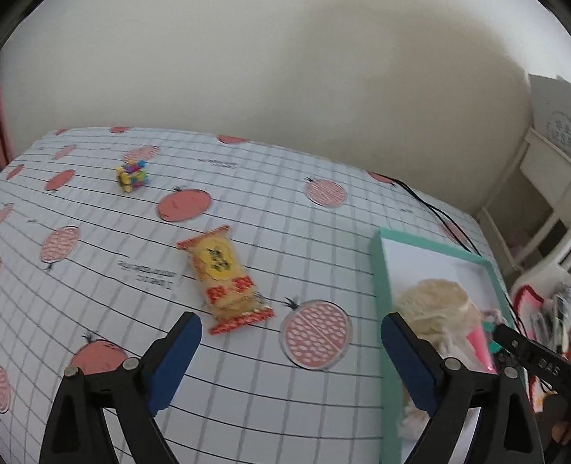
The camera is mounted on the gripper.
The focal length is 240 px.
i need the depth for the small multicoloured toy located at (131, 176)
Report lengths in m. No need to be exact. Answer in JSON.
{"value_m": 0.26}
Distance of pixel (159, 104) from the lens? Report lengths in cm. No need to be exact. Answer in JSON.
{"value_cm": 46}
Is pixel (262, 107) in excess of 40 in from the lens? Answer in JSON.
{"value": false}
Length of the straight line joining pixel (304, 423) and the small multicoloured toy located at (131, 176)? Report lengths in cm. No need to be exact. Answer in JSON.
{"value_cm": 34}
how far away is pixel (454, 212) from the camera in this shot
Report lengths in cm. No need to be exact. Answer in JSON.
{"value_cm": 41}
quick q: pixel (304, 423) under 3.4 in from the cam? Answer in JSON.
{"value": false}
